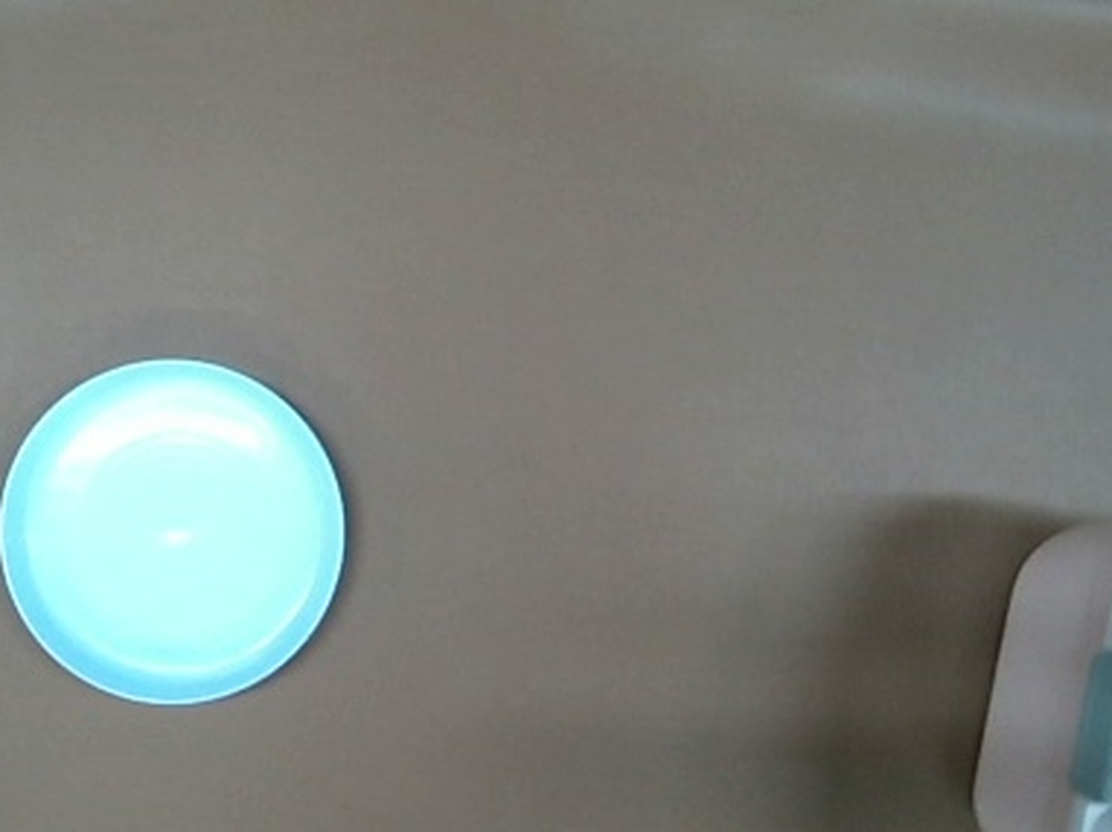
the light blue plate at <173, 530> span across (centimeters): 18
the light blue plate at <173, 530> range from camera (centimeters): 62
